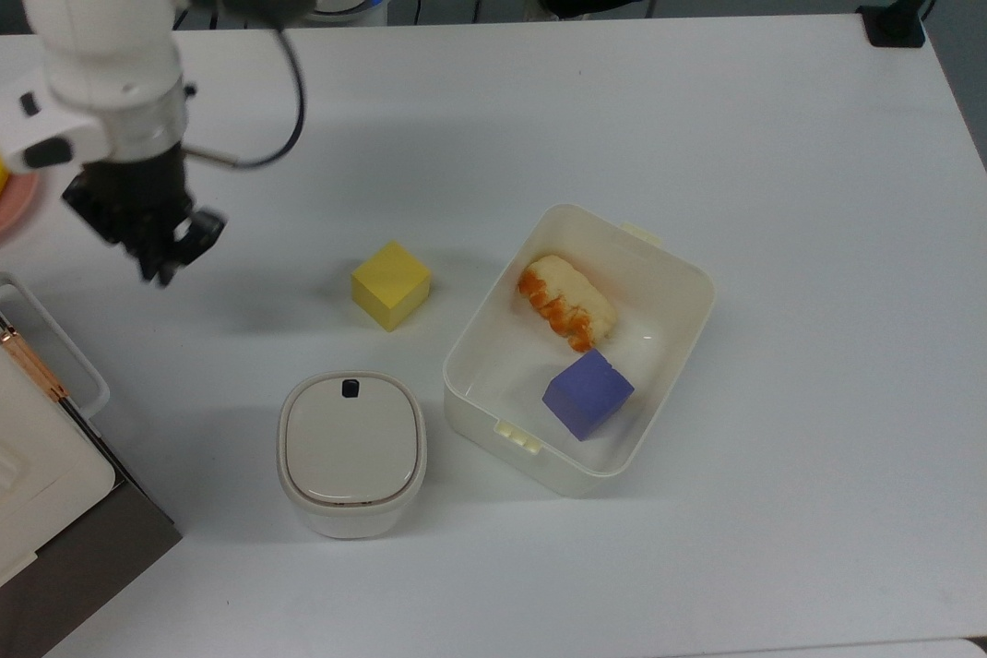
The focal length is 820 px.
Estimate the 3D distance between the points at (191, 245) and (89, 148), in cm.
13.6
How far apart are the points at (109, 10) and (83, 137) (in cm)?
9.7
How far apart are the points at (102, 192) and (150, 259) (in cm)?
13.0
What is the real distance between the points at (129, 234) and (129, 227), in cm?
0.7
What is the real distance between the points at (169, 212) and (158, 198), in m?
0.031
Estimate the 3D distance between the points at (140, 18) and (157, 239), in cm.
21.5
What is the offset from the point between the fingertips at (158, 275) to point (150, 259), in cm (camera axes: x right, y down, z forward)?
-0.3, -1.3, -1.3
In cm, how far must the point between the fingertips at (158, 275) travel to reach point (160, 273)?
2.7
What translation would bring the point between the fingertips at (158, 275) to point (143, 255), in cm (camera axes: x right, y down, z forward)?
-0.4, -1.5, -3.1
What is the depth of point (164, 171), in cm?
58.7
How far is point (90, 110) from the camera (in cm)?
51.4
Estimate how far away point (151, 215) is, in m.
0.634
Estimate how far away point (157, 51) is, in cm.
50.5
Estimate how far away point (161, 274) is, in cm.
70.8
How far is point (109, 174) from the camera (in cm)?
57.4
